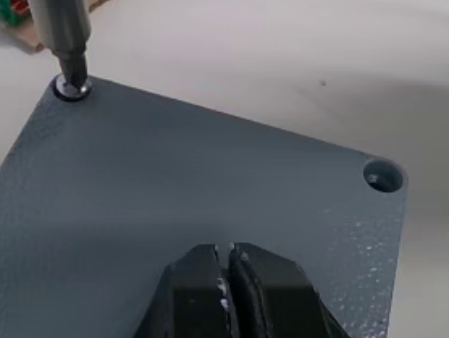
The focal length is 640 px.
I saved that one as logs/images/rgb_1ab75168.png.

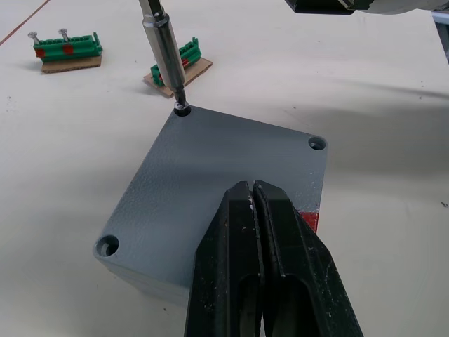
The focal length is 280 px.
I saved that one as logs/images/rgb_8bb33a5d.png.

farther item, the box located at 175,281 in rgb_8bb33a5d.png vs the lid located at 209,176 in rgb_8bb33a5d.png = The lid.
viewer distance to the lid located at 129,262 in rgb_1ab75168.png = 102 millimetres.
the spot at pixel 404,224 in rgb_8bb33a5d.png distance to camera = 165 millimetres.
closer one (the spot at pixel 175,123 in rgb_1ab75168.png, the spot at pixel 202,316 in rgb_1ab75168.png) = The spot at pixel 202,316 in rgb_1ab75168.png.
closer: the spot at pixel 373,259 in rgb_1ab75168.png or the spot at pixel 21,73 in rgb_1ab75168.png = The spot at pixel 373,259 in rgb_1ab75168.png.
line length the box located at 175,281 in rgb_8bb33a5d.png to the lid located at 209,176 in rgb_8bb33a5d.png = 40 millimetres.
